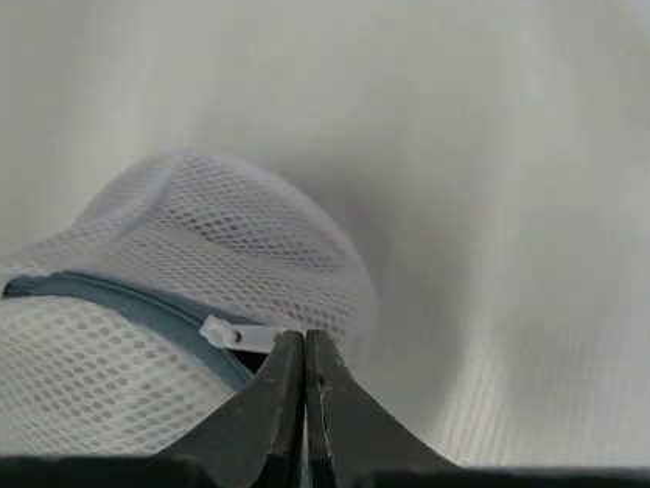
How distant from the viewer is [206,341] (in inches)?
6.87

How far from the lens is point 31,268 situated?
0.606 feet

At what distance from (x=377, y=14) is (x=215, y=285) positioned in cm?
21.5

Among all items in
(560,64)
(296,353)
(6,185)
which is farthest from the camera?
(6,185)

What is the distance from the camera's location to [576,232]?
0.286 meters

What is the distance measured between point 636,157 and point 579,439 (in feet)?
0.430

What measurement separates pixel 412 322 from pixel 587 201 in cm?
10.1

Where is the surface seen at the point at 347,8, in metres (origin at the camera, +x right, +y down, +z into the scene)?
(0.013, -0.134, 0.349)

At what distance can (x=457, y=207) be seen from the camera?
0.309 m

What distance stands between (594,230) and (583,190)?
0.065 ft

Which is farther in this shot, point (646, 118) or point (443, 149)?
point (443, 149)

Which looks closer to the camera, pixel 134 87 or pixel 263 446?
pixel 263 446

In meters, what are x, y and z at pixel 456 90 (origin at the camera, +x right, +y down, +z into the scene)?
(0.068, -0.079, 0.318)

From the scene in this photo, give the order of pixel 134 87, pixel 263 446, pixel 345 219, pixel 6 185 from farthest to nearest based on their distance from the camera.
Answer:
pixel 6 185
pixel 134 87
pixel 345 219
pixel 263 446

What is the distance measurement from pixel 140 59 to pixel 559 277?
296 mm

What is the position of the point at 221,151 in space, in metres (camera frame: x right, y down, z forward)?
(-0.063, -0.056, 0.371)

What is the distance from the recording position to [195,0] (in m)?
0.393

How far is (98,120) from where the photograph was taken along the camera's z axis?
0.414 m

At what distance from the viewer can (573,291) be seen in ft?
0.928

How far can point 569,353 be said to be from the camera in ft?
0.918

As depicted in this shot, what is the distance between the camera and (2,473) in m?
0.033

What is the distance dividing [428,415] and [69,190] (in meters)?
0.283

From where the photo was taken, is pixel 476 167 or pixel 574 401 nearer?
pixel 574 401
